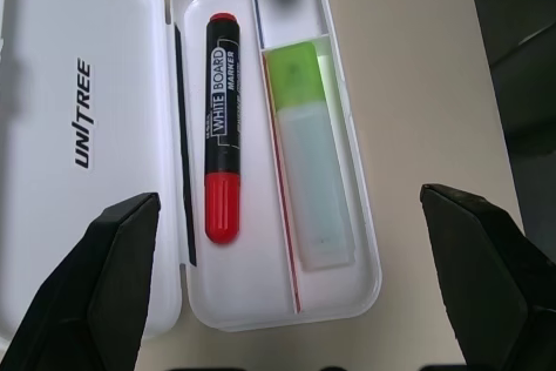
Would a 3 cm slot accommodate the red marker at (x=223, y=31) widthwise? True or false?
true
